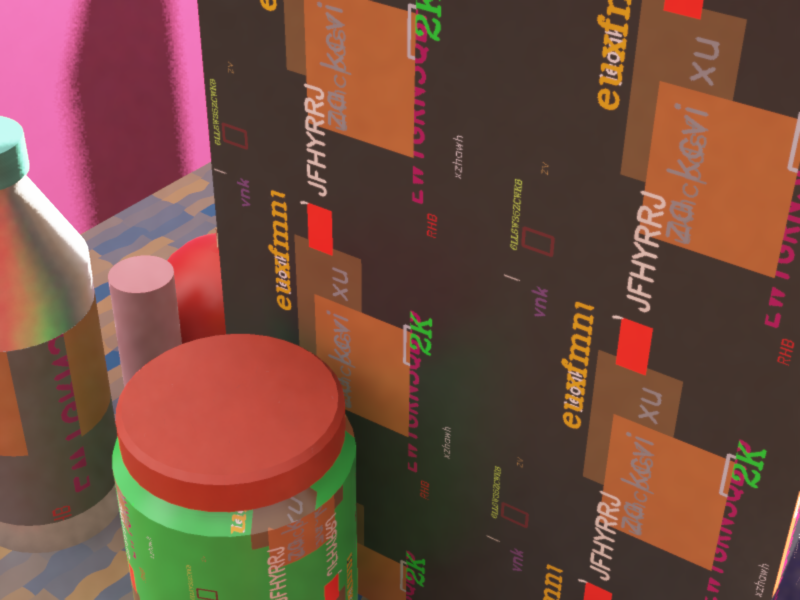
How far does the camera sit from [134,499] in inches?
15.67

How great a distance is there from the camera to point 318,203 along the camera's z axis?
40.2cm

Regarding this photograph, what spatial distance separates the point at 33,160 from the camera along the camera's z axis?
1.108 m

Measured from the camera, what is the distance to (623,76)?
0.321 metres

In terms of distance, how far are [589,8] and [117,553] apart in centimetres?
30.0

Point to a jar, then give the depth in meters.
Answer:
(237, 474), 0.380 meters

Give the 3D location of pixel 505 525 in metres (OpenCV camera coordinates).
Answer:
(0.034, 0.073, 0.430)

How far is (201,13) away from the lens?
15.33 inches

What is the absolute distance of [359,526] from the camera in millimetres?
474

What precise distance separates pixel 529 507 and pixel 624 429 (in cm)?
5.4

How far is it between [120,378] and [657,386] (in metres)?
0.305

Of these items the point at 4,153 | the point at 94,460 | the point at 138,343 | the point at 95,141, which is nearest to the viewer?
the point at 4,153

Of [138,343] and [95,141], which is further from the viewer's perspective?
[95,141]

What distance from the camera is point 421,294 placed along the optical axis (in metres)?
0.398

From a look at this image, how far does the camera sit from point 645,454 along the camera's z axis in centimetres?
38.0

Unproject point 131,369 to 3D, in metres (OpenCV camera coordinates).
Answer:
(-0.113, 0.029, 0.557)

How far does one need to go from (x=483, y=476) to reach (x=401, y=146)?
115 millimetres

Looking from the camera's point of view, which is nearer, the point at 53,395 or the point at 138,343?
the point at 53,395
